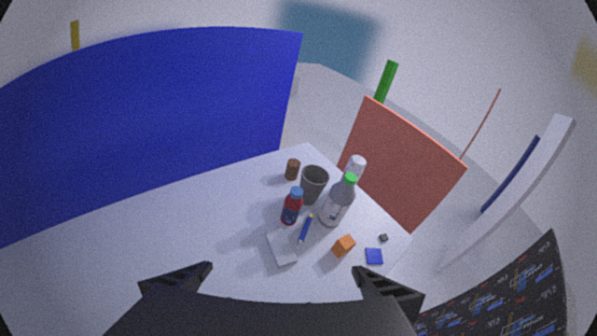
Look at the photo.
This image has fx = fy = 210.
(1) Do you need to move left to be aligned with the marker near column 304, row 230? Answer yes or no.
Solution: No.
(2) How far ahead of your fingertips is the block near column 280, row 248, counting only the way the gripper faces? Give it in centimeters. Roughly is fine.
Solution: 31 centimeters.
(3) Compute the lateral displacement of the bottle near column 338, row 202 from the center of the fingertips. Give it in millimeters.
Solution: Right by 105 millimeters.
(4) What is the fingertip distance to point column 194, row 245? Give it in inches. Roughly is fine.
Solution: 15 inches.
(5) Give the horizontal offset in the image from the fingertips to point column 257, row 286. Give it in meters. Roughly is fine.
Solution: Left by 0.08 meters.
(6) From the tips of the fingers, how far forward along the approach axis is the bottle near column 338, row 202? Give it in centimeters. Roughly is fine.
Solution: 34 centimeters.
